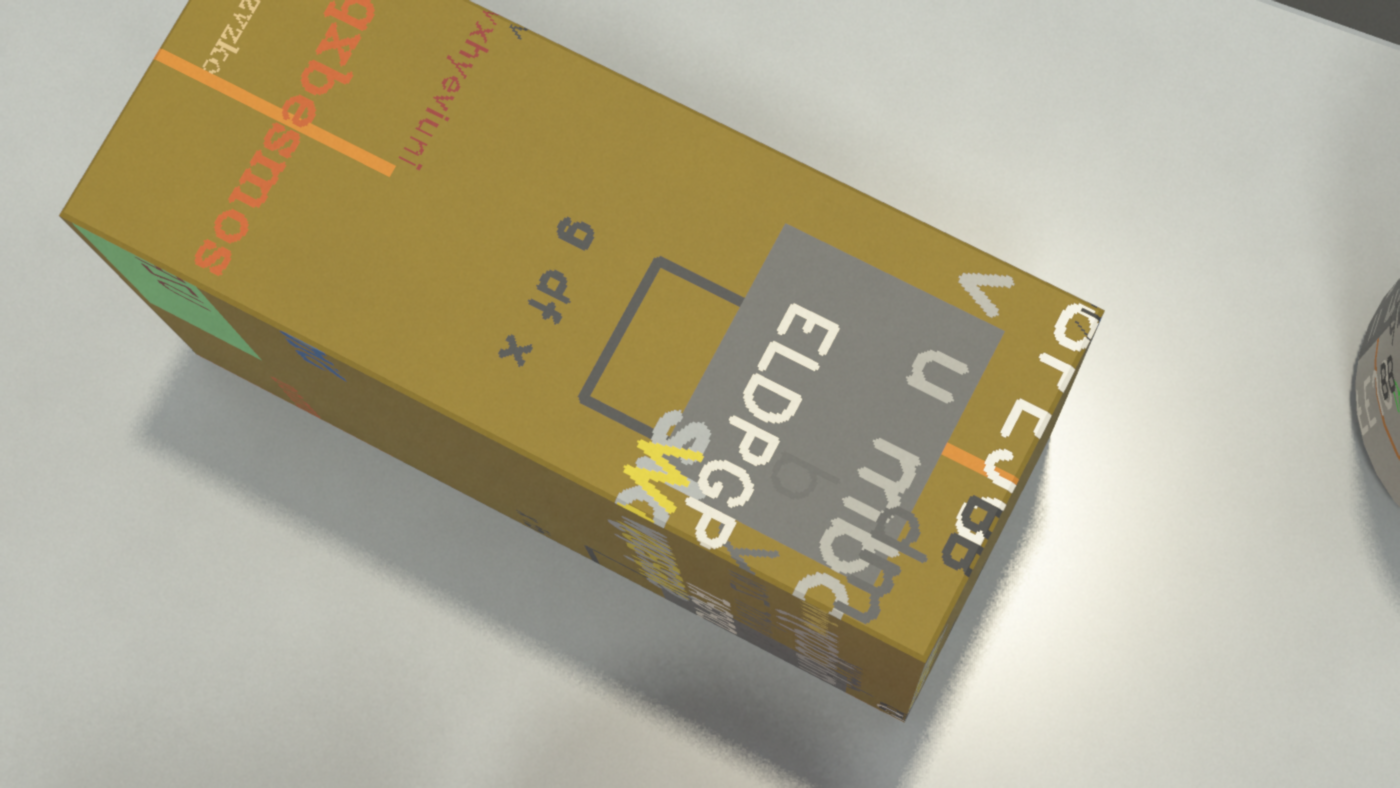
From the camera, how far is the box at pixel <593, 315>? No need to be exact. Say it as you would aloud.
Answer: sixteen inches
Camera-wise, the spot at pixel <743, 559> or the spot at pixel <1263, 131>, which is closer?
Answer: the spot at pixel <743, 559>
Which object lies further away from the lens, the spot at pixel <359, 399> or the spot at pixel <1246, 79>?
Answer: the spot at pixel <1246, 79>
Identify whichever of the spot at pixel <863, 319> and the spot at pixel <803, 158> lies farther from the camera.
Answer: the spot at pixel <803, 158>
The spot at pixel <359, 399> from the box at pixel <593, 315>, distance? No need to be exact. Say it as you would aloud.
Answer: two inches
